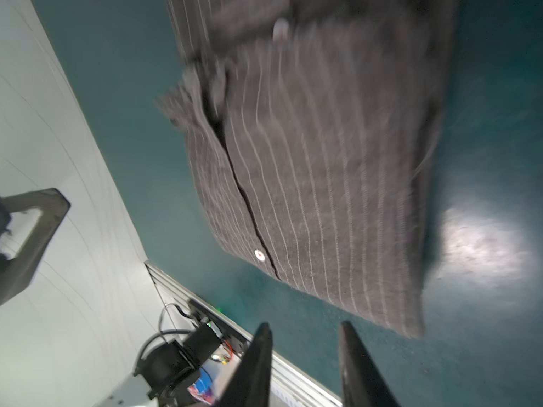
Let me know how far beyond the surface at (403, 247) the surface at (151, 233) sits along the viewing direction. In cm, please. 45.1
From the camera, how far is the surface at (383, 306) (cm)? 16.9
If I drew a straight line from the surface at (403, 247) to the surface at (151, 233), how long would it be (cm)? 57.8
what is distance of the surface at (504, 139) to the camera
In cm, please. 11.2
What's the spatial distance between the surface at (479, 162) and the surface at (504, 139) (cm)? 1.5
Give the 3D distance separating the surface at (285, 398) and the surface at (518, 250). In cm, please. 47.3
